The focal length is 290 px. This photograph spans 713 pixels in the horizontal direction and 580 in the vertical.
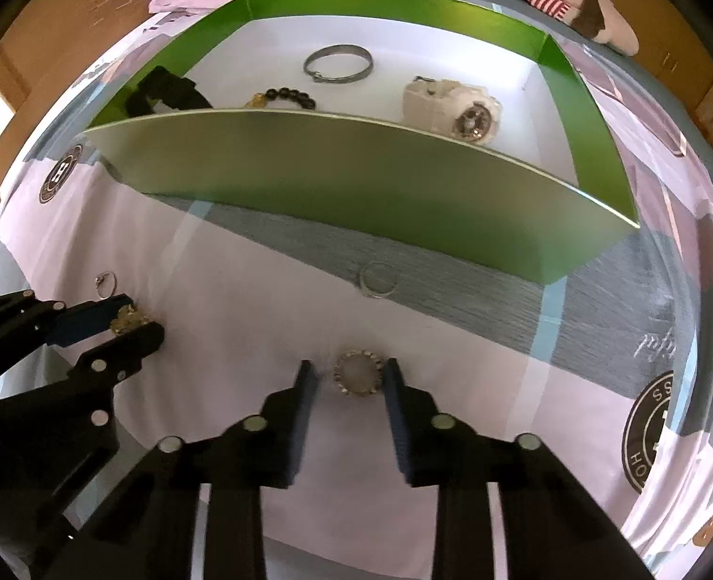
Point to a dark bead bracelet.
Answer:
(283, 94)

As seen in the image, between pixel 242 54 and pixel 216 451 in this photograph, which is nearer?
pixel 216 451

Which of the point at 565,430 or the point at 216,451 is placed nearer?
the point at 216,451

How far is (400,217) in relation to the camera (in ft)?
0.40

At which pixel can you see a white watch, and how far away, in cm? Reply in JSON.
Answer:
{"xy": [453, 112], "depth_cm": 12.9}

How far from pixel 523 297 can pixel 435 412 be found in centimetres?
8.7

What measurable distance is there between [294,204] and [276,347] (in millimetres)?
68

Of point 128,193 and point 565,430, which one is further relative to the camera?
point 128,193

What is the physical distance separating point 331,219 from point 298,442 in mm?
102

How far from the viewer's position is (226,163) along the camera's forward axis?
0.11m

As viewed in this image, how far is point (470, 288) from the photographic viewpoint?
0.14m

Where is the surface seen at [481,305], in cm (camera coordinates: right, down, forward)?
(6.1, 0.7, 13.3)

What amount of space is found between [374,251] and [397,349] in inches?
1.90

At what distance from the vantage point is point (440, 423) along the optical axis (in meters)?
0.08

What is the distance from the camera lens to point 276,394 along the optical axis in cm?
9.2

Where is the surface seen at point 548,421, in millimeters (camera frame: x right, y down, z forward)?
(99, 67, 114)

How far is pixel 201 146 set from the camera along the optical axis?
100mm

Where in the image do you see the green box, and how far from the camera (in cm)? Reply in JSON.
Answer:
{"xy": [354, 177], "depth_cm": 10.3}

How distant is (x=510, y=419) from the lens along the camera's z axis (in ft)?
0.38

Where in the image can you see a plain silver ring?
(378,279)

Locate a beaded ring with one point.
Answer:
[357, 374]

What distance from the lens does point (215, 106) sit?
179 millimetres
